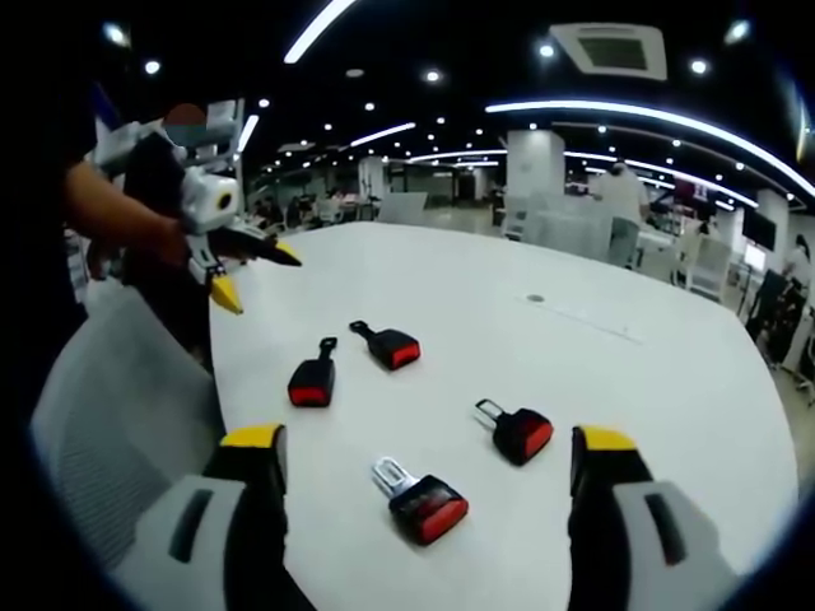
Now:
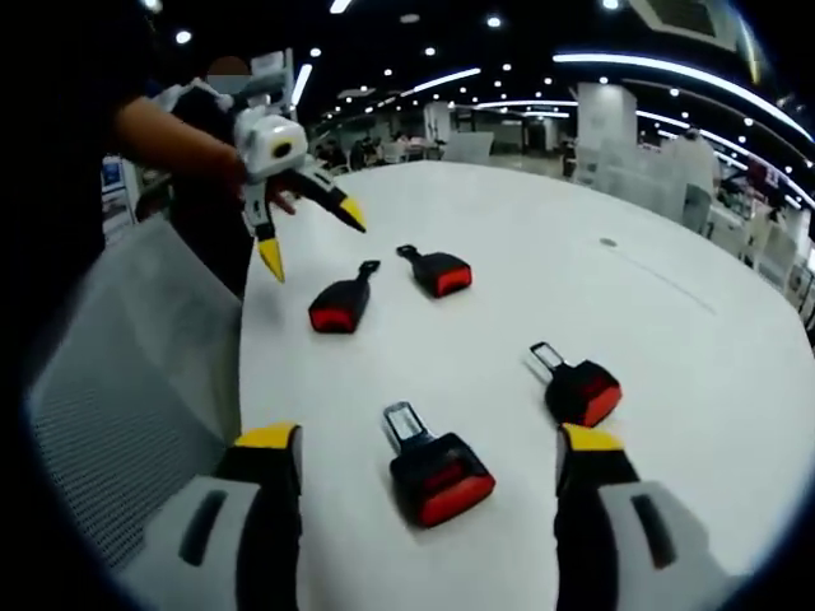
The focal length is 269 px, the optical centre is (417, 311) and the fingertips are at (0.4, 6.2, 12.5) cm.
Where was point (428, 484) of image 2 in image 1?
[420, 511]
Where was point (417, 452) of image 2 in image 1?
[406, 492]
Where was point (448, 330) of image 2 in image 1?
[406, 398]
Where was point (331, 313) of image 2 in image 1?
[308, 391]
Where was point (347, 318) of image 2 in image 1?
[321, 394]
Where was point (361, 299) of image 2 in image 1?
[329, 376]
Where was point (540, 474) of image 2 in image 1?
[499, 495]
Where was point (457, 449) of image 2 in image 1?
[436, 485]
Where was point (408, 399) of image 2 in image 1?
[389, 457]
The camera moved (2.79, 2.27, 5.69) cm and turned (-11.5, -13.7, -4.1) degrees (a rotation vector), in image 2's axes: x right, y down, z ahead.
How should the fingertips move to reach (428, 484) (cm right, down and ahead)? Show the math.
Same point in image 1: (420, 511)
Lens distortion: too large to triangulate
Depth by eye ≈ 11.8 cm
Right of the camera ≈ 0.6 cm
Down from the camera ≈ 8.9 cm
Offset = (right, down, depth) − fingertips = (0.6, 8.9, 11.8) − (0.4, 6.2, 12.5) = (0.2, 2.7, -0.7) cm
Is that point where the fingertips would close? no
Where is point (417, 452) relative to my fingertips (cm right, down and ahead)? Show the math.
Same point in image 1: (406, 492)
Lens distortion: too large to triangulate
Depth by eye ≈ 13.7 cm
Right of the camera ≈ 0.0 cm
Down from the camera ≈ 7.9 cm
Offset = (right, down, depth) − fingertips = (0.0, 7.9, 13.7) − (0.4, 6.2, 12.5) = (-0.4, 1.7, 1.2) cm
Is that point where the fingertips would close? maybe
